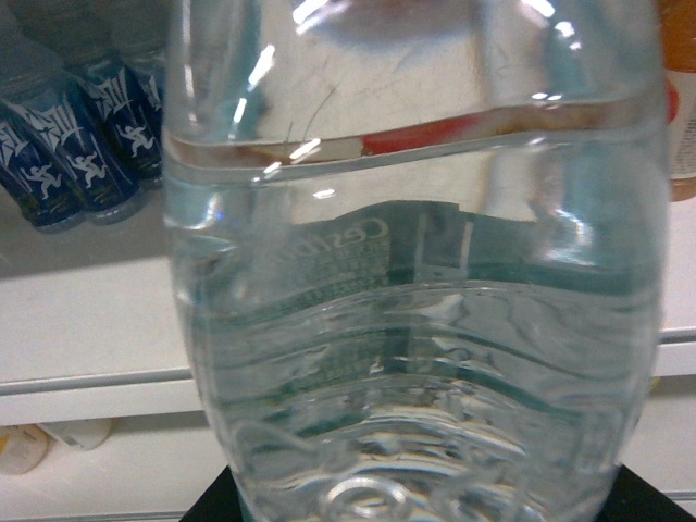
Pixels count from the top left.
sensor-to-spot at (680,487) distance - 46.7 cm.
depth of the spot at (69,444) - 61.1 cm.
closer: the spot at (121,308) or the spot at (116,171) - The spot at (121,308).
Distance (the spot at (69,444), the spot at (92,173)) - 40.6 cm.
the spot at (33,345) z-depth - 36.0 cm.
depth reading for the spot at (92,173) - 44.7 cm.
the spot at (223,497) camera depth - 8.4 cm.
